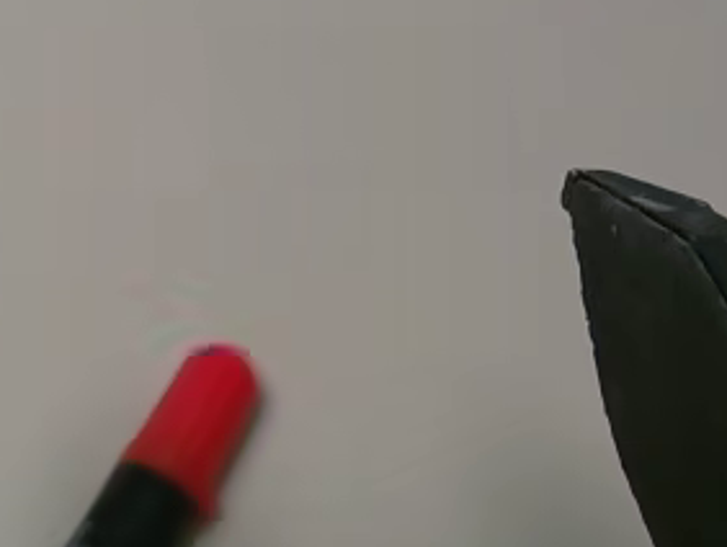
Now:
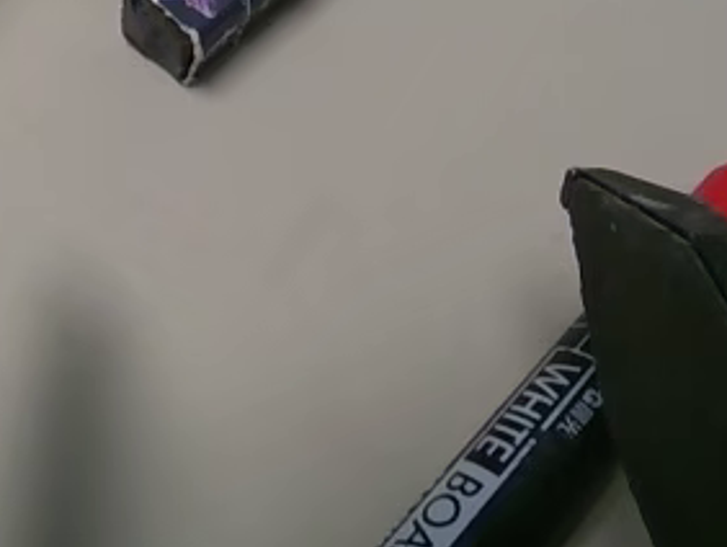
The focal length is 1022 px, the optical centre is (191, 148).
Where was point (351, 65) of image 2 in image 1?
out of view
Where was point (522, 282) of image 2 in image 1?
[38, 500]
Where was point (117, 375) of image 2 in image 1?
out of view
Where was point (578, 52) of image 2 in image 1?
[68, 288]
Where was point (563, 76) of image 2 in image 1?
[57, 311]
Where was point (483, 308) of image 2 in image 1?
[5, 533]
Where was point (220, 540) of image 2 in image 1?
out of view
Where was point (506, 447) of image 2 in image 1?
out of view
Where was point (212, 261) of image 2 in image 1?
out of view
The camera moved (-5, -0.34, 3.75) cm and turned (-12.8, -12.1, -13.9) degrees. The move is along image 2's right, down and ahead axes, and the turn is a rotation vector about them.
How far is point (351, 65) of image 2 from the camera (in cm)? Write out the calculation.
Match in image 1: out of view, so can't triangulate
Estimated depth ≈ 17.6 cm
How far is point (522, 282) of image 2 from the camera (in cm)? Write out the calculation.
Match in image 1: (38, 500)
Lens distortion: small
Without the rotation = (38, 500) rotated by (12.8, 12.1, 13.9) degrees = (207, 239)
Disparity in x = 207 - 522 = -315 px
Pixels from centre = 207 - 191 = 16 px
Depth = (focal length · move right - pixels from centre · move ahead) / disparity = (1022 · (-5) - 16 · 3.75) / (-315) = (-5110 - 60) / (-315) = -5170 / (-315) = 16.4 cm
